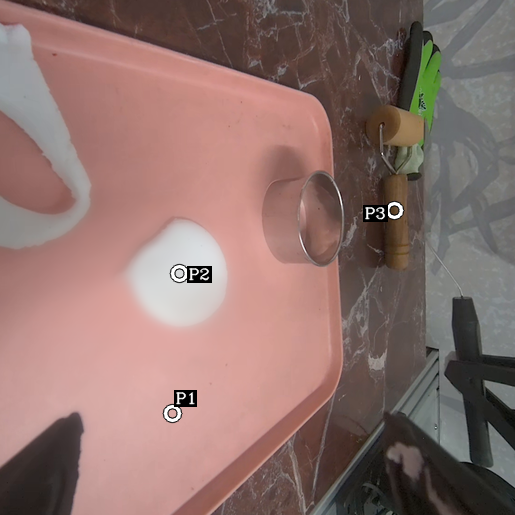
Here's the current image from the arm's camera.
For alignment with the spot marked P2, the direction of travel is left.
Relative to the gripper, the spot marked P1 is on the left.
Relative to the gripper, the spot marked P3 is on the right.
